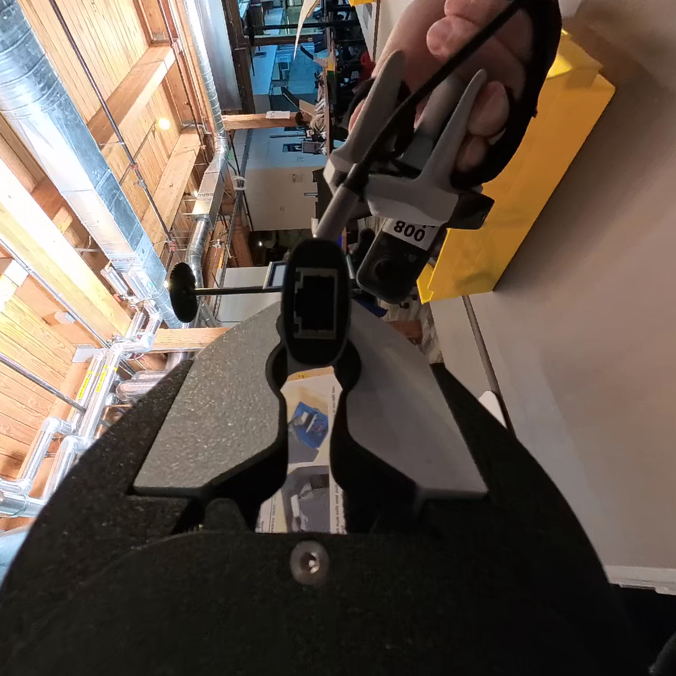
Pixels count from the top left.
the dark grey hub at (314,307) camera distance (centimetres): 7.5
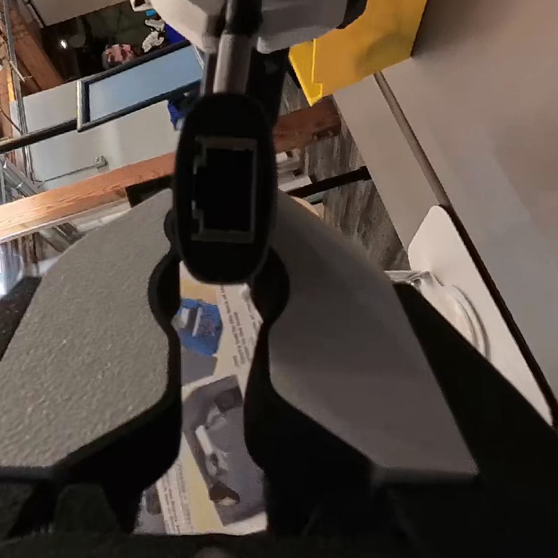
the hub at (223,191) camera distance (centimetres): 7.5
